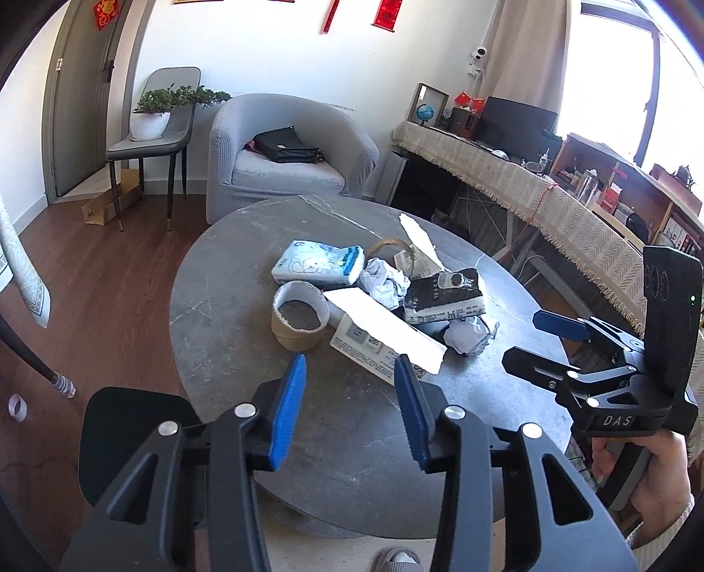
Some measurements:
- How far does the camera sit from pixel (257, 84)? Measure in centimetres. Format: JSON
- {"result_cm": 112.6}
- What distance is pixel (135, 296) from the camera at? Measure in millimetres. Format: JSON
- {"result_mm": 754}
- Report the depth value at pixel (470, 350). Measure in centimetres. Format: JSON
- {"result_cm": 22.2}
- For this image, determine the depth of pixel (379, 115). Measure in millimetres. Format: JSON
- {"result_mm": 1452}
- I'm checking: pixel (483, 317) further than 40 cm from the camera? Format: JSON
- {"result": false}
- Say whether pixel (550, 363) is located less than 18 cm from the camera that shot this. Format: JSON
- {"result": true}
